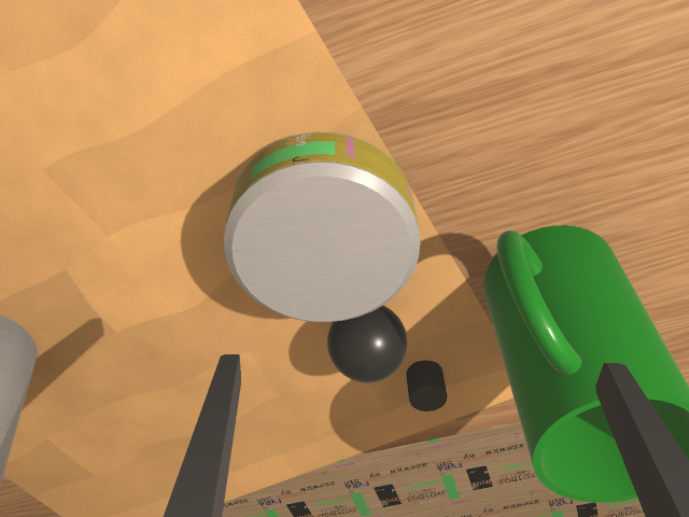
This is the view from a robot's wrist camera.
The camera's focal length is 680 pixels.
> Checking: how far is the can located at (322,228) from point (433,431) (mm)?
I get 188 mm.
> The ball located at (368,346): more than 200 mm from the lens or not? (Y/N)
Y
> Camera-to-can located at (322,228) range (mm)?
285 mm.
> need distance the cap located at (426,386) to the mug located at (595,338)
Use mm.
roughly 118 mm
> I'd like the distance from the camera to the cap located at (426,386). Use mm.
I'd estimate 366 mm.
